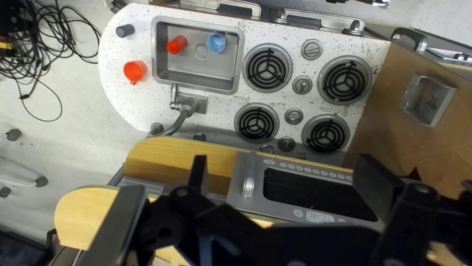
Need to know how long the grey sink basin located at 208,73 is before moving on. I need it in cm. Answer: It comes to about 24.6 cm.
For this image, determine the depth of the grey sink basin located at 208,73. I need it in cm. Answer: It's roughly 80.5 cm from the lens.
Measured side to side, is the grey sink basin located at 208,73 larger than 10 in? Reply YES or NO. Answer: NO
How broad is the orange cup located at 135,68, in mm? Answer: I'd estimate 59 mm.
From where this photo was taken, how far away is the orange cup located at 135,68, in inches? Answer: Around 28.1 in.
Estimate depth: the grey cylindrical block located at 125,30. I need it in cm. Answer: 68.5 cm from the camera.
